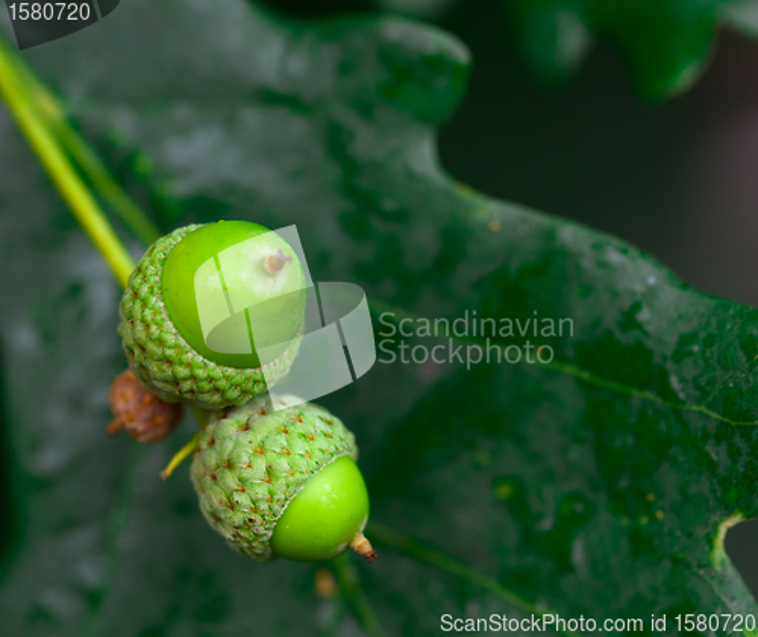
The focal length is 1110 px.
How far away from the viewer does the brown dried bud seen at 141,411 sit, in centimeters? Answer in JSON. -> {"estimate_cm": 10.1}
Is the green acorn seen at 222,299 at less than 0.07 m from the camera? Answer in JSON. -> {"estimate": false}
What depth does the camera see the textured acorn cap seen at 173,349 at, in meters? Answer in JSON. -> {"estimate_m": 0.093}
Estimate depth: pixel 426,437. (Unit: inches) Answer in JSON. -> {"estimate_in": 4.7}
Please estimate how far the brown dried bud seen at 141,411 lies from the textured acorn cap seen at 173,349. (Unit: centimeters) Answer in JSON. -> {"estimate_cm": 1.1}
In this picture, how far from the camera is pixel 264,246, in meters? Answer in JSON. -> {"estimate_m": 0.091}
